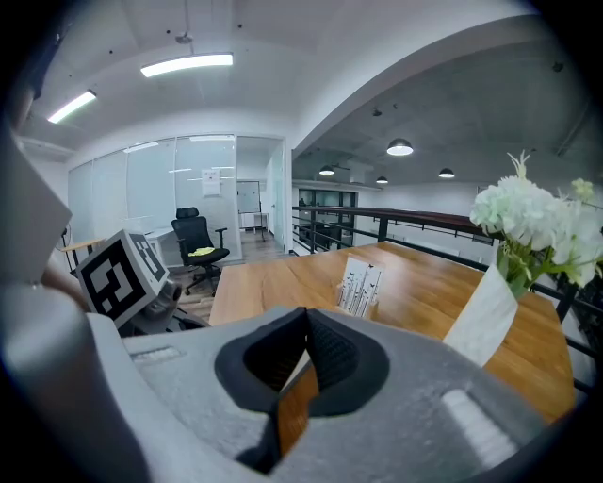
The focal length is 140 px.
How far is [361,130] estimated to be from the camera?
3.090 metres

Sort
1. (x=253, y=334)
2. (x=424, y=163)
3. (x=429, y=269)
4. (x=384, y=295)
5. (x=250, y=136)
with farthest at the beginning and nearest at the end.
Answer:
(x=424, y=163)
(x=250, y=136)
(x=429, y=269)
(x=384, y=295)
(x=253, y=334)

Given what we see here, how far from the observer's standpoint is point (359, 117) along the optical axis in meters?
2.552

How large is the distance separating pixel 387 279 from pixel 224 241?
272.5cm

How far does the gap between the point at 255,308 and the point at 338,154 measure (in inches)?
227.00

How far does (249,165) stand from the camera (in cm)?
346.1

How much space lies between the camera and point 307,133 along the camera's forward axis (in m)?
2.022

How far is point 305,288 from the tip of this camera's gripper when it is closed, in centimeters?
33.9

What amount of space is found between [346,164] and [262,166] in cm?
328.4

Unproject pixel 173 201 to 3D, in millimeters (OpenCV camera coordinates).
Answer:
(-2346, -659, 1985)

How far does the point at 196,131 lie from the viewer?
1.860 metres

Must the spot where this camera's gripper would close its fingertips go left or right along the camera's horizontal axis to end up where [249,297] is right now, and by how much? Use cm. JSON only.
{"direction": "left", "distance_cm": 15.2}

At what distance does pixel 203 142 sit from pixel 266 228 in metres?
3.263

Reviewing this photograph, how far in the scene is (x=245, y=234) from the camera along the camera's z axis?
4.742 m

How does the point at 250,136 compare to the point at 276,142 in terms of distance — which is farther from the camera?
the point at 276,142

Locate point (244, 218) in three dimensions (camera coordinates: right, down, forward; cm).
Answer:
(-201.9, -66.3, 454.6)

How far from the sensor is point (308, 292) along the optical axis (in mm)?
407

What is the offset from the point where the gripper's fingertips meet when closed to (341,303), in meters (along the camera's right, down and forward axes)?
(0.098, 0.109, 0.223)

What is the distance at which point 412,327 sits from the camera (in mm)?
244

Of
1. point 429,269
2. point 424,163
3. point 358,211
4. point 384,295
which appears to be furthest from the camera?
point 424,163

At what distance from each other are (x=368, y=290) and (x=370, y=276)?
0.029 metres

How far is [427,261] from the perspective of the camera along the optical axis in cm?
57.4

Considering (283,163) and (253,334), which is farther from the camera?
(283,163)

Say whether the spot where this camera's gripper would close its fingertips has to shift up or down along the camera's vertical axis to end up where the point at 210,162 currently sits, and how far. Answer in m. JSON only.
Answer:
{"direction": "up", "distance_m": 1.418}

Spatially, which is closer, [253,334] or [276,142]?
[253,334]

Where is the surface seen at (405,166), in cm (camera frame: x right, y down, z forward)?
(380.6, -270.3, 438.9)

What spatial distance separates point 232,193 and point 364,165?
4.987 m
